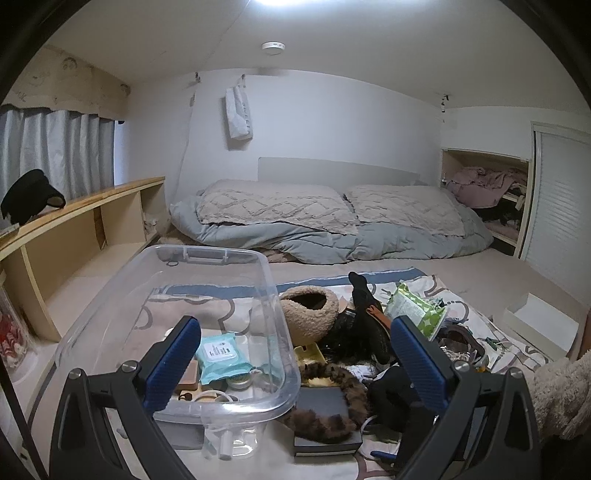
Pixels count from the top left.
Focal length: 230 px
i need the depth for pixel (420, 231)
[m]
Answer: Approximately 1.014 m
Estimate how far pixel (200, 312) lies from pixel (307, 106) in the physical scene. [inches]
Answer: Approximately 47.3 in
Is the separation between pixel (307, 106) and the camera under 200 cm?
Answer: Yep
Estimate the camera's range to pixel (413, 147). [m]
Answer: Approximately 1.324 m
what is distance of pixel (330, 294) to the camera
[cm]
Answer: Approximately 47.5 cm
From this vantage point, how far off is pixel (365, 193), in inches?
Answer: Approximately 44.1 in
